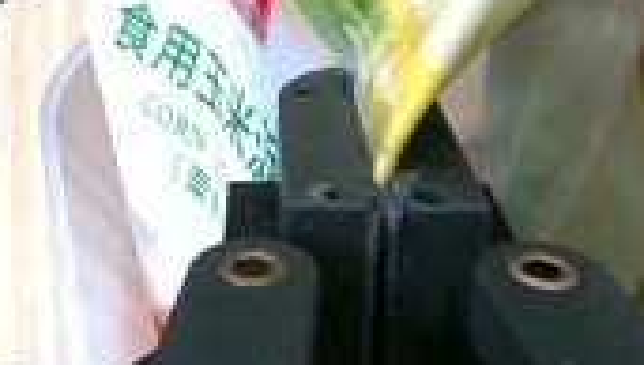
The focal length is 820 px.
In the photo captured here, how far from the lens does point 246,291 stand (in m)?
0.070

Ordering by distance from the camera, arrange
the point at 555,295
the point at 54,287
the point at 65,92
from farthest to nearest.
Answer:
1. the point at 54,287
2. the point at 65,92
3. the point at 555,295

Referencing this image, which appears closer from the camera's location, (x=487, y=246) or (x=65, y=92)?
(x=487, y=246)

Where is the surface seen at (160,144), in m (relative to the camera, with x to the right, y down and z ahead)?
(-0.034, -0.008, 0.168)

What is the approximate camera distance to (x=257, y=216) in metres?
0.092

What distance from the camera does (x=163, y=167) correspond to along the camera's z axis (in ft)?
0.553

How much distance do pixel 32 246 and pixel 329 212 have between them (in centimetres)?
22.3

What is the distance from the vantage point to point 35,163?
298 mm

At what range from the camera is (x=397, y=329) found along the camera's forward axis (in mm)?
84

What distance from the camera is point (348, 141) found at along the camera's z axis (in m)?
0.092

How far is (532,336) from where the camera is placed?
6.6cm

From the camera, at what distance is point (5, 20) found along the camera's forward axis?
13.51 inches

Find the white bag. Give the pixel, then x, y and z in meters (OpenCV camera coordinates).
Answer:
[197,77], at (-0.025, -0.021, 0.162)

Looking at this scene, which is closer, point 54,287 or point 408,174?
point 408,174

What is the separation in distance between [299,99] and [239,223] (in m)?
0.020

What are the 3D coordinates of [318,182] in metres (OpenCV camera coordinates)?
(-0.001, 0.000, 0.084)

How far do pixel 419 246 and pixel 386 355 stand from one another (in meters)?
0.012

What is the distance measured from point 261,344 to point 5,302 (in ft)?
0.752
